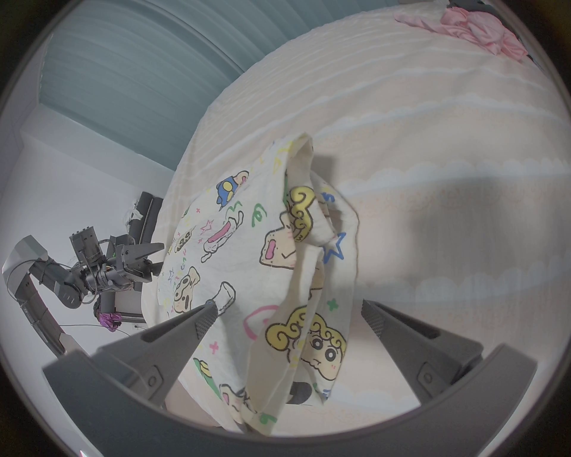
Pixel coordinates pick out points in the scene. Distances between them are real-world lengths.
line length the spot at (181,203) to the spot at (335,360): 46.4 centimetres
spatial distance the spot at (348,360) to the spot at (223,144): 42.9 centimetres
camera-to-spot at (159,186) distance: 164.2 centimetres
